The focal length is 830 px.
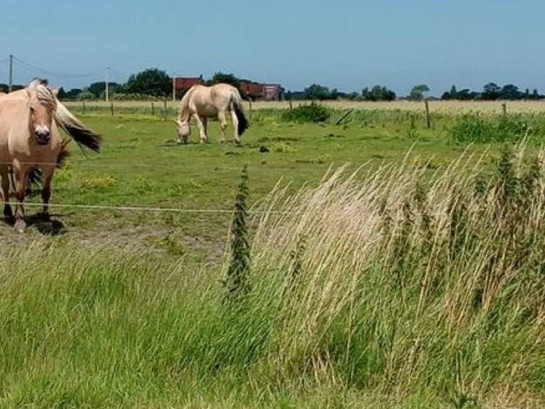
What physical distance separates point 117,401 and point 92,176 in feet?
33.3

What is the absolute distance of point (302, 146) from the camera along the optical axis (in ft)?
70.7

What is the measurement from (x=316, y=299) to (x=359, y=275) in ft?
1.16

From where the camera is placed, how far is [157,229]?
32.8 ft

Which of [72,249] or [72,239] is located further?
[72,239]

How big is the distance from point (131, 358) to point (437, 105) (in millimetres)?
51247

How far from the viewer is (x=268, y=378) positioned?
459 cm

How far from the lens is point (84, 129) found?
11553 mm

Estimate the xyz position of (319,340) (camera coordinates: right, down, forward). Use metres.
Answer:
(0.27, 0.78, 4.80)

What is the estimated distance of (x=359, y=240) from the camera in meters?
5.34

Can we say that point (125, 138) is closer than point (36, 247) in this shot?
No

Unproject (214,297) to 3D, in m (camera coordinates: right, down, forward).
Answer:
(-0.36, 0.57, 5.16)

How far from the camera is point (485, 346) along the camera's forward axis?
4751mm

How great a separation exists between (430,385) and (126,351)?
1690 millimetres

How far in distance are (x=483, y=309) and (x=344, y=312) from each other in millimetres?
825

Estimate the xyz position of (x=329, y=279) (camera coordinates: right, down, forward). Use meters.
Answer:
(0.35, 0.46, 5.10)

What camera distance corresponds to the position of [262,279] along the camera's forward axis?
5.24 metres

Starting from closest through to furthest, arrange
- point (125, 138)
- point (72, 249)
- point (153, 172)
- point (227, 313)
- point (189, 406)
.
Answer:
1. point (189, 406)
2. point (227, 313)
3. point (72, 249)
4. point (153, 172)
5. point (125, 138)

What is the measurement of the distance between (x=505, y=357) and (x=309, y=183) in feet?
20.9

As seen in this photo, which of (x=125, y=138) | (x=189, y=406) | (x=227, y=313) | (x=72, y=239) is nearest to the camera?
(x=189, y=406)

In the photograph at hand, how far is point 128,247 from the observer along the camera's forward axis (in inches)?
291

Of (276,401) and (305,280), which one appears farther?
(305,280)

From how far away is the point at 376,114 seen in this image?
38.7m
